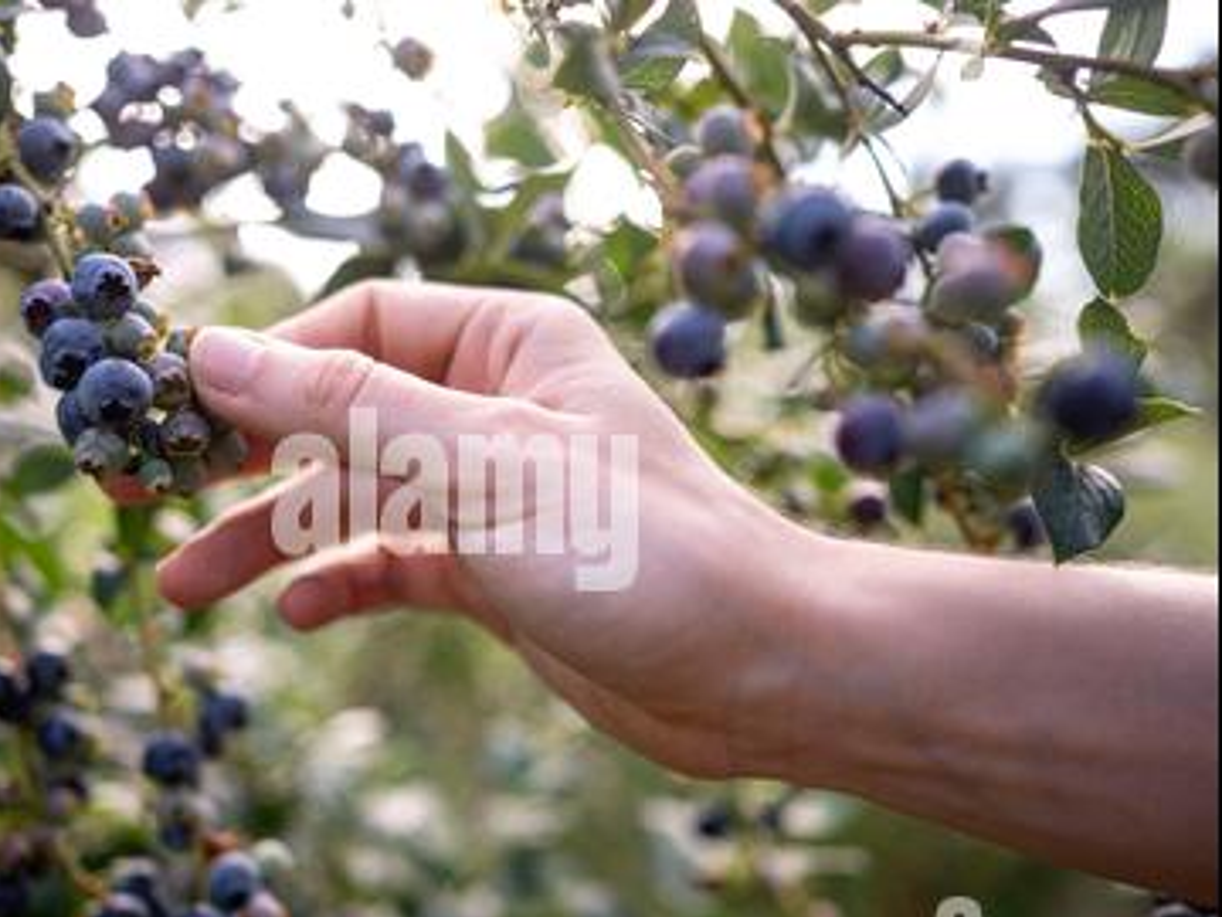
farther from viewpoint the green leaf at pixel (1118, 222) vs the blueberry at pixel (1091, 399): the green leaf
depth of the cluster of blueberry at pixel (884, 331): 40.2 centimeters
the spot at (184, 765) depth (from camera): 58.7 centimeters
